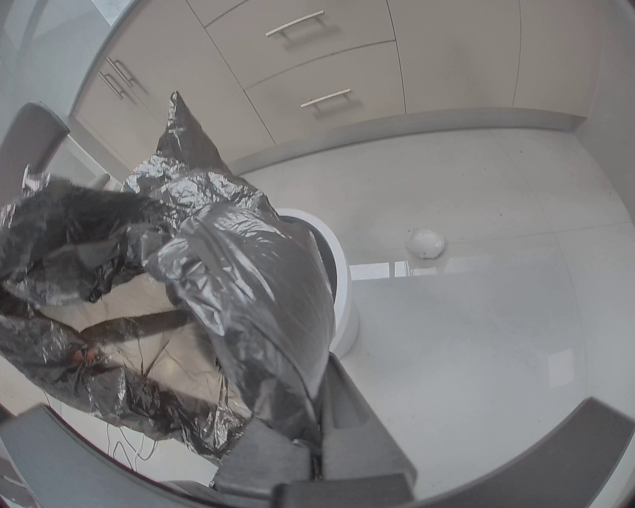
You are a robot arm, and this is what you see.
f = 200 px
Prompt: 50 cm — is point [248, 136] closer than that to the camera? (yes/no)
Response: no

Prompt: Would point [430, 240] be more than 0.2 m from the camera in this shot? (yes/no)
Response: yes

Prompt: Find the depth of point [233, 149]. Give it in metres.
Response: It's about 0.674 m away.

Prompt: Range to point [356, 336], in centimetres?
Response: I'd say 39.2 cm.

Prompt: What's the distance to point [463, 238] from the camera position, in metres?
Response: 0.401 m.

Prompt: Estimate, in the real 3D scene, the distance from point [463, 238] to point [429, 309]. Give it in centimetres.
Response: Around 18.7 cm, point to point.

